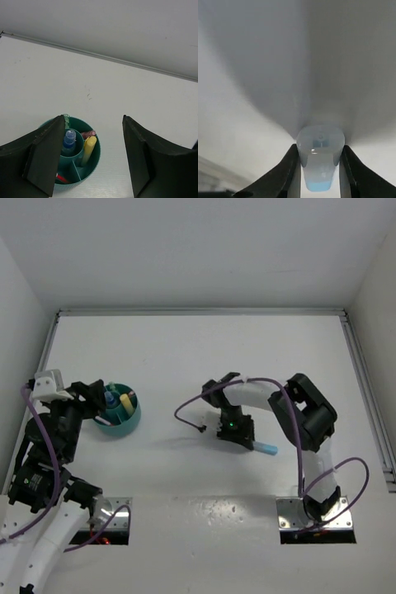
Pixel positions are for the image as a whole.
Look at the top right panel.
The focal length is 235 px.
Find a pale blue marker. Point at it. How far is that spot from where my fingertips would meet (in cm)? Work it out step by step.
Where the fingertips would meet: at (321, 148), depth: about 14.9 cm
Pale blue marker: at (320, 156), depth: about 11.6 cm
Ahead = object depth - fingertip depth = 11.6 - 14.9 = -3.3 cm
Right of the fingertips: about 0.0 cm
Down from the fingertips: about -0.1 cm
Straight-line distance = sqrt(ahead^2 + right^2 + down^2) = sqrt((-3.3)^2 + 0.0^2 + (-0.1)^2) = 3.3 cm
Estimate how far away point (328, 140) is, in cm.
11.4
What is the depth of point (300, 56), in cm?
7.9
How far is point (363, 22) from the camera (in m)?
0.062
